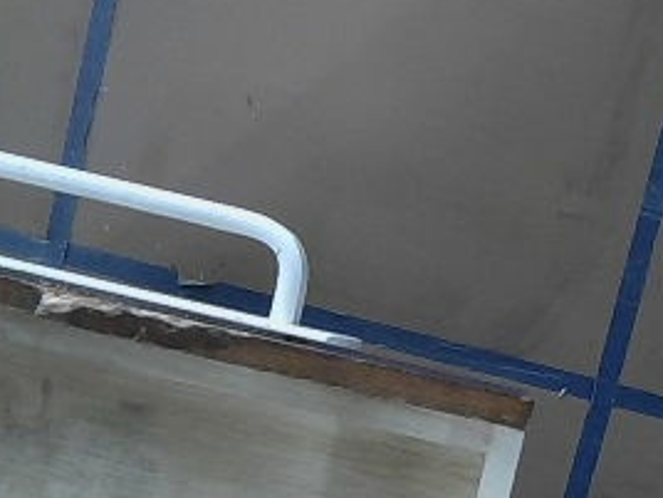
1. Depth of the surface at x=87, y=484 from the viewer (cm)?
Roughly 39.3 cm.
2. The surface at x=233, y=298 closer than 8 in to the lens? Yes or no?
no
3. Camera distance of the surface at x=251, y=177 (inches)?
The surface at x=251, y=177 sits about 19.6 in away.
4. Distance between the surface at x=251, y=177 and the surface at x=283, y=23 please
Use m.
Just about 0.064 m.
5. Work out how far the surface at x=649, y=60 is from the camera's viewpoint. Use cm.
46.7 cm, roughly.
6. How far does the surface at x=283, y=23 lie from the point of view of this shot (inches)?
Approximately 19.5 in.
